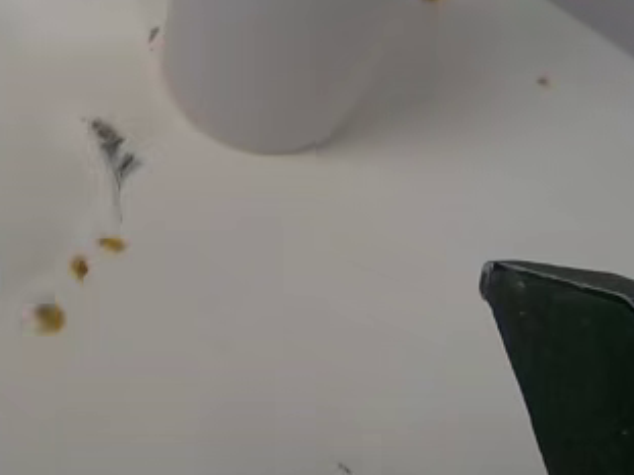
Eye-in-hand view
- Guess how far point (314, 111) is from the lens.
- 276 mm
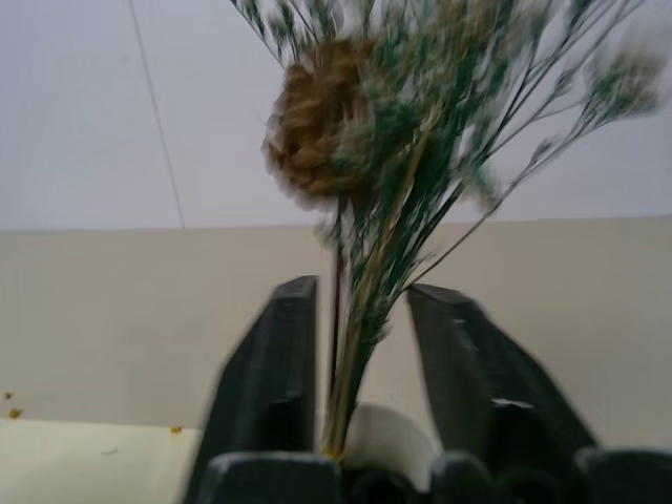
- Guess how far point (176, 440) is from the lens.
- 301 mm
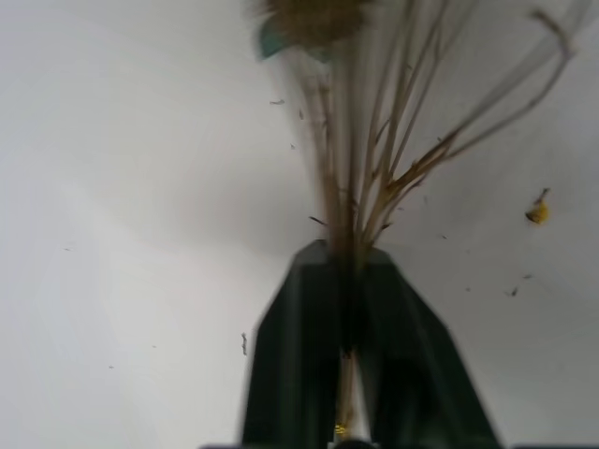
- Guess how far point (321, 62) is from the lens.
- 84 mm
